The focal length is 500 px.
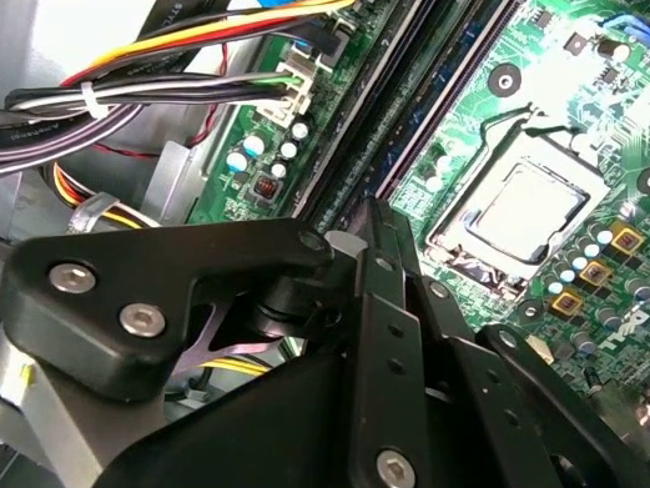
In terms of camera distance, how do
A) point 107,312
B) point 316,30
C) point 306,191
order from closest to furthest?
1. point 107,312
2. point 316,30
3. point 306,191

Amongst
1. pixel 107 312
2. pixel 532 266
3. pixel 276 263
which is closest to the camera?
pixel 107 312

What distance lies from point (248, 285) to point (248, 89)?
7.3cm

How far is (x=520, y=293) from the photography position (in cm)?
21.8

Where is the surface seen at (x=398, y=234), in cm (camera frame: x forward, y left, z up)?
(14.9, -2.2, 0.3)

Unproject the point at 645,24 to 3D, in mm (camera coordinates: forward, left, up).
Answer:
(155, -103, 70)

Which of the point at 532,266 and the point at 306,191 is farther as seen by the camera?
the point at 532,266

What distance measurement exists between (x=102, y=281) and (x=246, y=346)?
40 millimetres

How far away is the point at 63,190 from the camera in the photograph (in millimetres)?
180

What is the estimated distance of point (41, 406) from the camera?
0.07 metres

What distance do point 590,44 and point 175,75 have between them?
14.0 cm

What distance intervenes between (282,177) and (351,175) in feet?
0.09

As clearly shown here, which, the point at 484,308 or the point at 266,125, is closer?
the point at 266,125

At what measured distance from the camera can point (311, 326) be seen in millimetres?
112

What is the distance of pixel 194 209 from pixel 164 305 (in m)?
0.15

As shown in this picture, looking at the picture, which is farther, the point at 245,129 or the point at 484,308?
the point at 484,308

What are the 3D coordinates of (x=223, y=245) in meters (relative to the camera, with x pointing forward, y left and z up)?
(0.098, 0.020, 0.000)

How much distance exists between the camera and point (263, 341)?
109 mm

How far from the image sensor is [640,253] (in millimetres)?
208

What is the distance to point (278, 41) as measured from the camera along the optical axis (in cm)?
17.8

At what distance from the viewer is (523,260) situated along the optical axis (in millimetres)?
208

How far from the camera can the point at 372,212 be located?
157 millimetres

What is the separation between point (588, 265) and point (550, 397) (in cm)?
12.4
